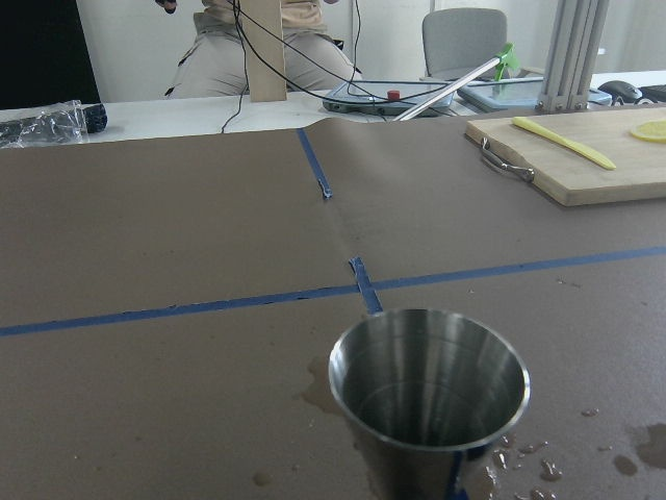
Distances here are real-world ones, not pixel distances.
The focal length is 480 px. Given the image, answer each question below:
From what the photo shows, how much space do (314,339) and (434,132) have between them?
0.437 metres

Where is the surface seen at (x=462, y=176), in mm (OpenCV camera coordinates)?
(138, -82, 520)

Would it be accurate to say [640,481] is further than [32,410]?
No

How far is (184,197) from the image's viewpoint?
0.490m

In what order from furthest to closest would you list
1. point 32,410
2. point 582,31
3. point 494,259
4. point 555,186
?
point 582,31 > point 555,186 > point 494,259 > point 32,410

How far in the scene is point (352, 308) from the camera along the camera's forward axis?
0.328m

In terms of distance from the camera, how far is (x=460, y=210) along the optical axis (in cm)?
45.1

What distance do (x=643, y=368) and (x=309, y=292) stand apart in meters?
0.210

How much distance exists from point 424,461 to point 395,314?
41 millimetres

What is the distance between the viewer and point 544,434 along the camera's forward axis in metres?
0.238

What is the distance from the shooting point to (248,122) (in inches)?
42.69

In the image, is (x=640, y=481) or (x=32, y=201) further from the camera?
(x=32, y=201)

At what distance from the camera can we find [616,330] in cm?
30.3

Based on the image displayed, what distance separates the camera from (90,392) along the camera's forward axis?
10.59 inches

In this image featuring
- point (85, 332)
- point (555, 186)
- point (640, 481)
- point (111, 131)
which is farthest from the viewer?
point (111, 131)

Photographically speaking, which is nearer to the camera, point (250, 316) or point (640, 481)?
point (640, 481)

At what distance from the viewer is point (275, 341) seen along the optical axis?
0.991ft

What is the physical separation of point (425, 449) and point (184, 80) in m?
1.490

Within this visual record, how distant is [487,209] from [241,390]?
29.0 centimetres

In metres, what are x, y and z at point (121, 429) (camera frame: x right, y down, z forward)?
(-0.108, 0.090, 0.246)

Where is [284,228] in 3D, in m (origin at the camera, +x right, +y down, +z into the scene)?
(-0.043, -0.021, 0.429)

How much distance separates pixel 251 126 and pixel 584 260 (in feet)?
2.701

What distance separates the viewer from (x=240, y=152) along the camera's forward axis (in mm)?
599
